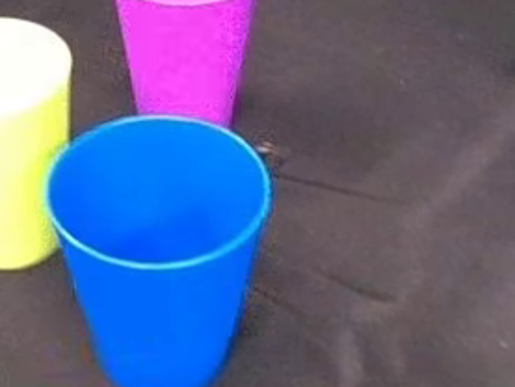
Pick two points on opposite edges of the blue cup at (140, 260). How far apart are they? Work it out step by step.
True size ≈ 9.0 cm
Endpoints: (109, 376), (179, 118)
Size in the image = √((179 - 109)² + (376 - 118)²) = 267 px
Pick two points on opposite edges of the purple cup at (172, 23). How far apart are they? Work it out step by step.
True size ≈ 5.5 cm
Endpoints: (120, 16), (249, 34)
Size in the image = √((249 - 120)² + (34 - 16)²) = 130 px
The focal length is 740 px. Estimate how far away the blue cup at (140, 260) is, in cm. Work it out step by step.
Depth = focal length × true size / size in the image = 740 × 9.0 / 267 = 24.9 cm
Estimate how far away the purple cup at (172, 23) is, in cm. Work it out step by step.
Depth = focal length × true size / size in the image = 740 × 5.5 / 130 = 31.3 cm
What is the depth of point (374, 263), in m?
0.29
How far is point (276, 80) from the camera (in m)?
0.39
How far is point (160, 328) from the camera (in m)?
0.21
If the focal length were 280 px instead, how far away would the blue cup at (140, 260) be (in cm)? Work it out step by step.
Depth = focal length × true size / size in the image = 280 × 9.0 / 267 = 9.4 cm
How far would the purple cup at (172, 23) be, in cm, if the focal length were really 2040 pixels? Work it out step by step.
Depth = focal length × true size / size in the image = 2040 × 5.5 / 130 = 86.3 cm
